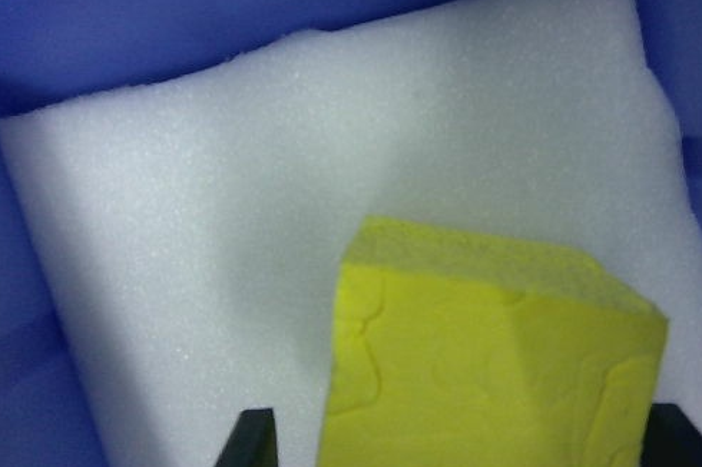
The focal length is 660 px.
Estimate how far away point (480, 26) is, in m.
0.172
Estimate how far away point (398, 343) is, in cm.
11.7
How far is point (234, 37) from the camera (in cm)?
16.8
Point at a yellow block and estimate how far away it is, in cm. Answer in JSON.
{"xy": [492, 396], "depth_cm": 11.8}
